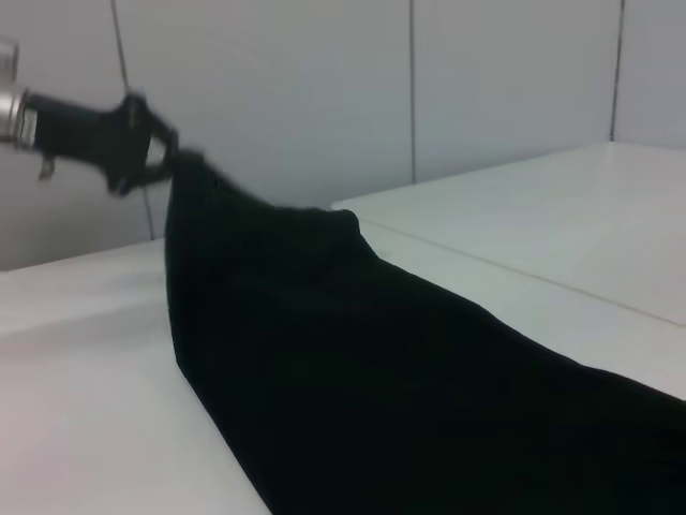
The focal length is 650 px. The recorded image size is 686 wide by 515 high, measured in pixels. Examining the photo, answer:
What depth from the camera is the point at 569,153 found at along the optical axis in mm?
1092

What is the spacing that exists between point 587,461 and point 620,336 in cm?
15.5

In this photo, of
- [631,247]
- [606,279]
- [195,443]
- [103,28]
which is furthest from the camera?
[103,28]

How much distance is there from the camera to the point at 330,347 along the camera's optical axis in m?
0.448

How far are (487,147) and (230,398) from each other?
0.752 m

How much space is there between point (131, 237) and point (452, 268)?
1.501 feet

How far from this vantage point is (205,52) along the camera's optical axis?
2.721 feet

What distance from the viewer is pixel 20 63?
753 mm

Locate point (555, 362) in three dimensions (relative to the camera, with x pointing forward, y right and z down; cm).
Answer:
(41.4, 13.1, 6.5)

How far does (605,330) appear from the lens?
46.3cm

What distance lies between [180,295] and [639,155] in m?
0.792

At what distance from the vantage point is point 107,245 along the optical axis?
84.6cm

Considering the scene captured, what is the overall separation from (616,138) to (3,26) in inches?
36.95

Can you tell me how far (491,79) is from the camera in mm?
1010

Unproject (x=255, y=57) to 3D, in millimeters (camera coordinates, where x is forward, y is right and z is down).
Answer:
(856, -123, -265)

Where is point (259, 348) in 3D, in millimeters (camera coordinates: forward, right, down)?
(453, -62, 62)

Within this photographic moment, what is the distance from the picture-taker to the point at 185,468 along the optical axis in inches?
13.75

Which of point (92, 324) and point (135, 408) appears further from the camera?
point (92, 324)

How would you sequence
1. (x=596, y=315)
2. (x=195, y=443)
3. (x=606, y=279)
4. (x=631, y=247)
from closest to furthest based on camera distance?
(x=195, y=443)
(x=596, y=315)
(x=606, y=279)
(x=631, y=247)

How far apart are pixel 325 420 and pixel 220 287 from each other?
21.4 centimetres

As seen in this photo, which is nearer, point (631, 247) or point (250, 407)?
point (250, 407)

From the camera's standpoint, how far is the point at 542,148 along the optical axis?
3.578 feet

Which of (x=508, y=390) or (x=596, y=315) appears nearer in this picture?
(x=508, y=390)
